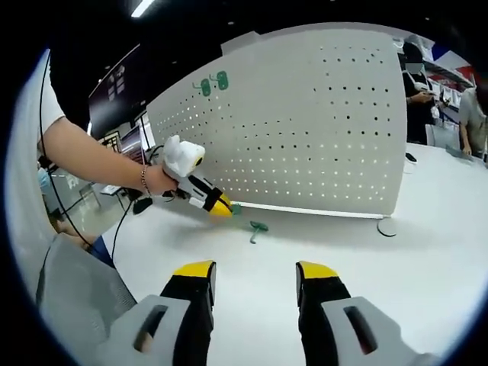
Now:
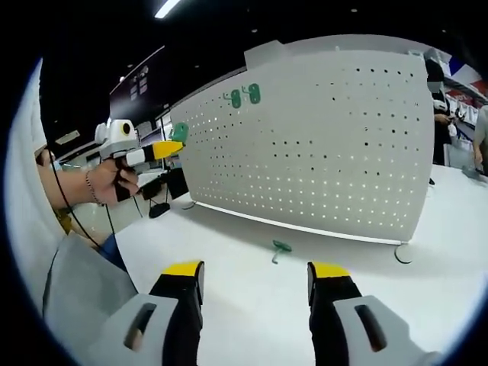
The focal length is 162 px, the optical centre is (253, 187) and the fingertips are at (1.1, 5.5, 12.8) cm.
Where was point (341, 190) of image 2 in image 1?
[314, 166]
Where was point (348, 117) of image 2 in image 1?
[320, 98]
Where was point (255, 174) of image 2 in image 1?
[228, 158]
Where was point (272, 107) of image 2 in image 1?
[241, 92]
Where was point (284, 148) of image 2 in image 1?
[256, 129]
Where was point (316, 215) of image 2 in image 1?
[292, 193]
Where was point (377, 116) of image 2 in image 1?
[349, 95]
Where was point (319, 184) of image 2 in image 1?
[292, 161]
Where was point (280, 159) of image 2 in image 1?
[252, 141]
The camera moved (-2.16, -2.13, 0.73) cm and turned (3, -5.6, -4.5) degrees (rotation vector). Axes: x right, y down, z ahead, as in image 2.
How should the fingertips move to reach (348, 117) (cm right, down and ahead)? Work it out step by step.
In image 1: (320, 98)
Lens distortion: too large to triangulate
Depth by eye ≈ 21.7 cm
Right of the camera ≈ 16.0 cm
Down from the camera ≈ -11.8 cm
Offset = (right, down, depth) - fingertips = (16.0, -11.8, 21.7) - (1.1, 5.5, 12.8) = (14.9, -17.3, 8.9) cm
Would closing now pinch that exact spot? no
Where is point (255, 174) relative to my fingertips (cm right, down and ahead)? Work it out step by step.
In image 1: (228, 158)
Lens distortion: small
With the camera's turn undone = (228, 158) rotated by (-3, 5.6, 4.5) degrees = (246, 166)
Shift in x = 246 - 255 = -9 px, too small to triangulate
Depth by eye ≈ 38.1 cm
Right of the camera = (x - centre x) * depth / focal length = (255 - 253) * 38.1 / 162 = 0.5 cm
Down from the camera = (y - centre y) * depth / focal length = (174 - 187) * 38.1 / 162 = -3.1 cm
Offset = (right, down, depth) - fingertips = (0.5, -3.1, 38.1) - (1.1, 5.5, 12.8) = (-0.6, -8.6, 25.3) cm
Would closing now pinch that exact spot? no
